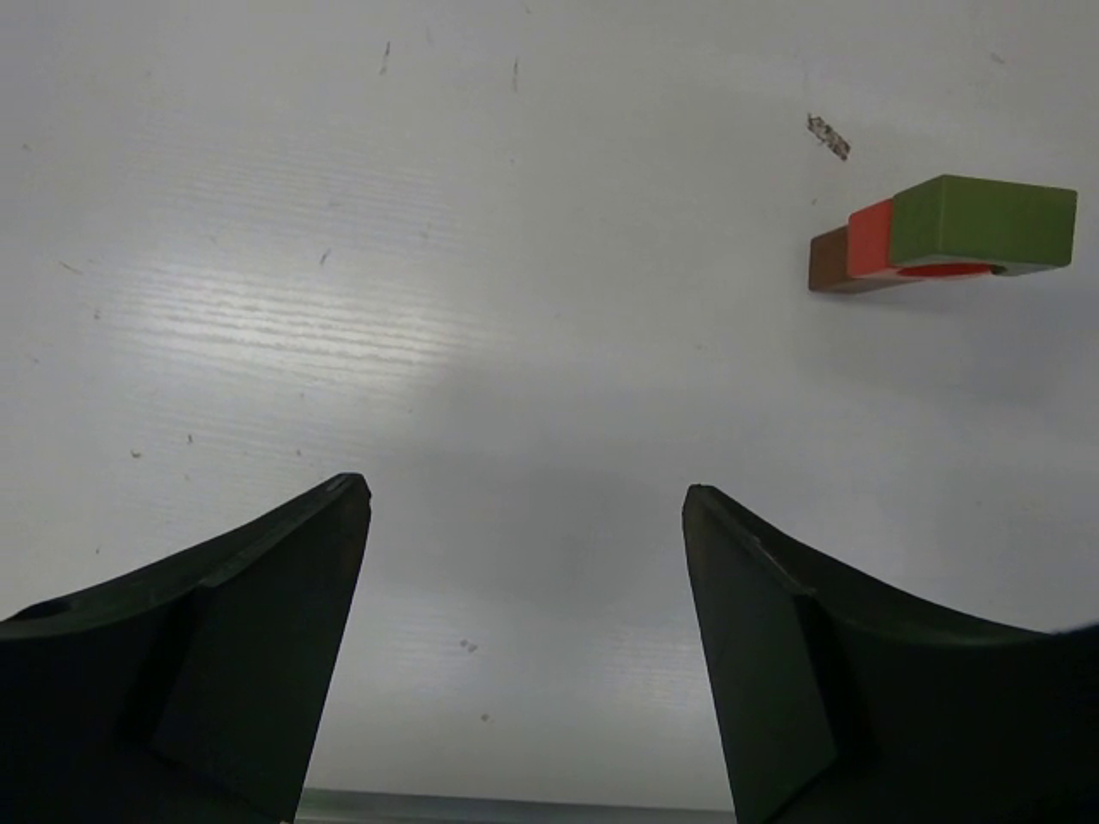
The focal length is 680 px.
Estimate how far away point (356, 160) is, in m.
0.333
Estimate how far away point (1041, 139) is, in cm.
39.0
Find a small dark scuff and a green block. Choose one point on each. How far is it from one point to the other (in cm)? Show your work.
Small dark scuff: pixel (818, 124), depth ≈ 36.8 cm
Green block: pixel (1017, 227), depth ≈ 25.6 cm
Difference in the image plane ≈ 9.4 cm
Depth difference = 36.8 - 25.6 = 11.2 cm
Straight-line distance = sqrt(difference in the image plane^2 + depth difference^2) = sqrt(9.4^2 + 11.2^2) = 14.6 cm
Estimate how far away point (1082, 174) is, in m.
0.395
